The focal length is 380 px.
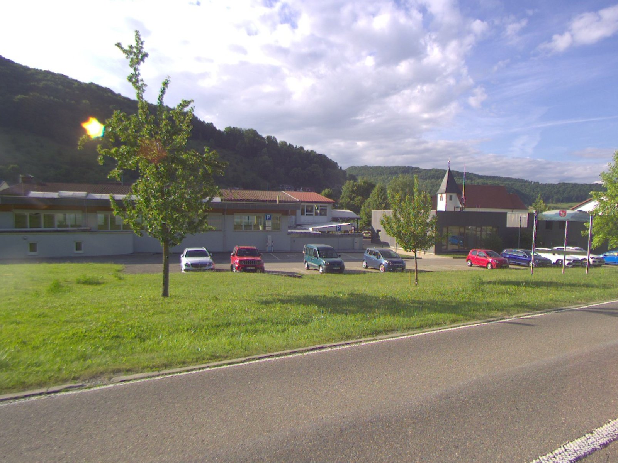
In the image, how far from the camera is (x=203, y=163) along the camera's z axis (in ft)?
39.5

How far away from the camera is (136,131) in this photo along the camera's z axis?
10.6 m

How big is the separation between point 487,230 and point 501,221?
4.33m

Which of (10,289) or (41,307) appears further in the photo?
(10,289)

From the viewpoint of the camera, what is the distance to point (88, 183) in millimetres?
54386

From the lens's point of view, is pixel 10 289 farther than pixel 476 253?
No

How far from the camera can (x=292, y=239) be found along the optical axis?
41080mm

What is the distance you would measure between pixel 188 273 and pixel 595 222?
89.0 feet

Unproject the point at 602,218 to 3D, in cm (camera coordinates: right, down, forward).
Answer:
(2053, -87, 2614)

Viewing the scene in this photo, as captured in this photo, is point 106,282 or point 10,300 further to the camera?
point 106,282

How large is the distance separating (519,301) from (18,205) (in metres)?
37.6

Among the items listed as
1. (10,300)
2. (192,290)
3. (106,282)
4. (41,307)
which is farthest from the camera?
(106,282)

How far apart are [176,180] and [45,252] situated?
25958 mm

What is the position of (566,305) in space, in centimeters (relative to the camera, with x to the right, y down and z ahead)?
(554, 153, 805)

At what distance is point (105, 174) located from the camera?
31.6 feet

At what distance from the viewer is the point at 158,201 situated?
10068 millimetres

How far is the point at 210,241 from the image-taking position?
3777 centimetres

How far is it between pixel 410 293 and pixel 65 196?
31991mm

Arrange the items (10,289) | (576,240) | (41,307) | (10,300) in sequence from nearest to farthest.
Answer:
(41,307)
(10,300)
(10,289)
(576,240)

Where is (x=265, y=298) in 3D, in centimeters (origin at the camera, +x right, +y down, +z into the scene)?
(-114, 169, 1004)

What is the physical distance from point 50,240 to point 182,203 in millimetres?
26498

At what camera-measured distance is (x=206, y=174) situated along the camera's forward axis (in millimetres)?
11790

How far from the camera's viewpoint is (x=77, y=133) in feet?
32.5
